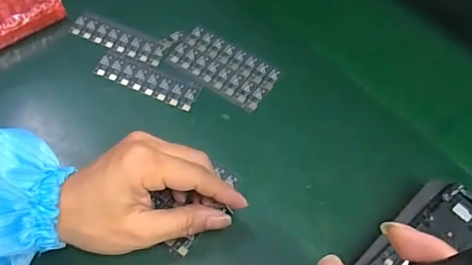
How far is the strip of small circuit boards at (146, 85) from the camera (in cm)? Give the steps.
Opposite edges: (99, 61), (195, 100)
Physical size ≈ 9.0 cm
Size in pixels = sqrt((195 - 99)^2 + (100 - 61)^2) = 104 px
Focal length ≈ 440 px
Depth = focal length * physical size / size in pixels = 440 * 9.0 / 104 = 38.1 cm
